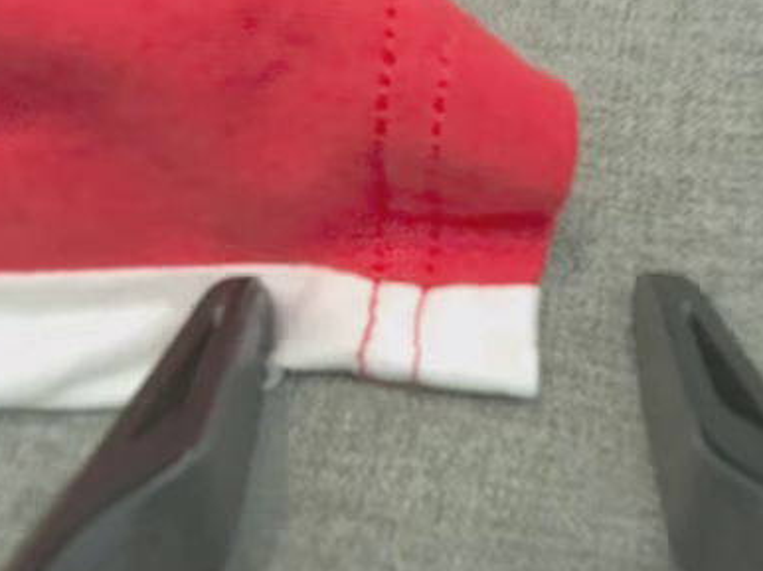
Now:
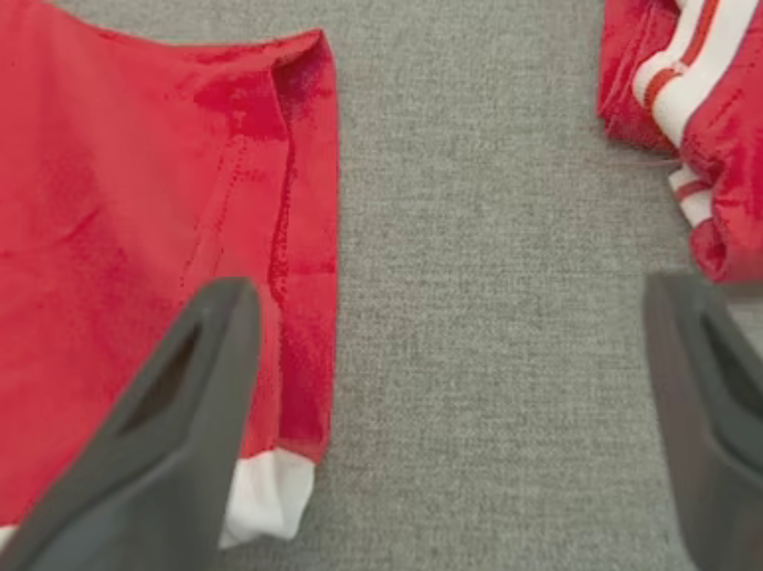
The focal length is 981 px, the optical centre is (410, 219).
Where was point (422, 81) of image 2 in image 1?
[744, 125]
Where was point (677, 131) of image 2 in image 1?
out of view
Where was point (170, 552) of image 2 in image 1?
on the gripper
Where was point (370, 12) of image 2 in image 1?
out of view
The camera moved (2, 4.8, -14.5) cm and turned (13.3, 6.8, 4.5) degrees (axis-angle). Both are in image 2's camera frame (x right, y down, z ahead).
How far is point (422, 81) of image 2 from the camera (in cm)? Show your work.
In image 1: (744, 125)
Lens distortion: small
Corrected for the turn = (744, 125) rotated by (-13.3, -6.8, -4.5) degrees = (620, 332)
Parallax in y = 332 - 81 = 251 px
Pixels from centre = 332 - 219 = 113 px
Depth = (focal length * move down - pixels from centre * move ahead) / parallax = (981 * 4.8 - 113 * (-14.5)) / 251 = (4708.8 - (-1638.5)) / 251 = 6347.3 / 251 = 25.3 cm
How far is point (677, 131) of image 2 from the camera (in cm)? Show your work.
In image 1: out of view, so can't triangulate
Estimated depth: about 20.6 cm
